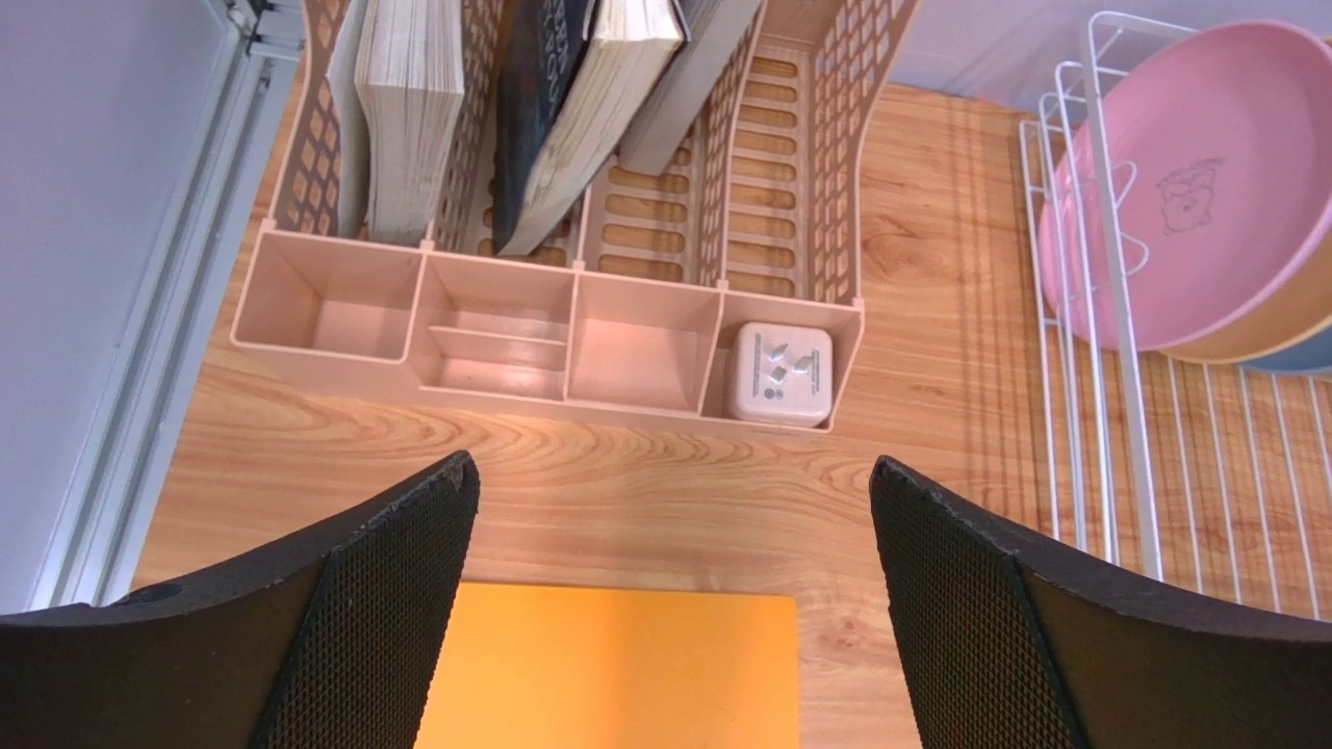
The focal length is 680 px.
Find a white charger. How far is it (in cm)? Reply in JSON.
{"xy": [778, 393], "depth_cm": 39.3}
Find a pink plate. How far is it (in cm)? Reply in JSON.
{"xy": [1219, 112], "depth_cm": 41.6}
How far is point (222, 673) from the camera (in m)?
0.065
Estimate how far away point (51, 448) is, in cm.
39.0
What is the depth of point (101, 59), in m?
0.407
